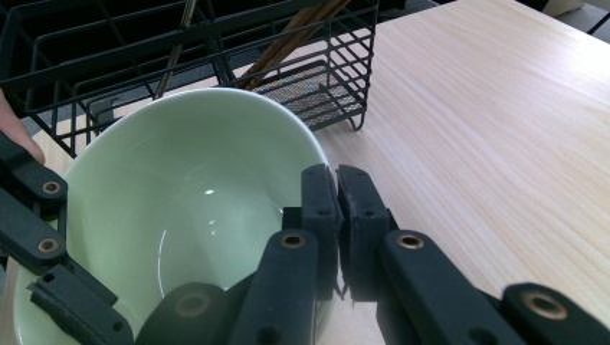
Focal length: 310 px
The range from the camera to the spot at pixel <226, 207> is 7.4 inches.
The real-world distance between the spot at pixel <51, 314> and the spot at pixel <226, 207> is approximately 4.0 inches.
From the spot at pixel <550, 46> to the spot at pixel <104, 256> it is 17.9 inches.
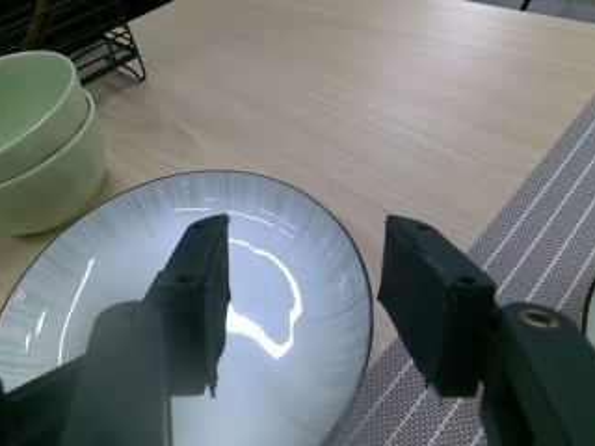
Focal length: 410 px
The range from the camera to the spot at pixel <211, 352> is 3.0 inches.
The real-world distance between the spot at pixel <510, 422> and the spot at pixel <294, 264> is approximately 6.2 inches.
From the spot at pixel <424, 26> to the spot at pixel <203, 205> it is 12.6 inches.
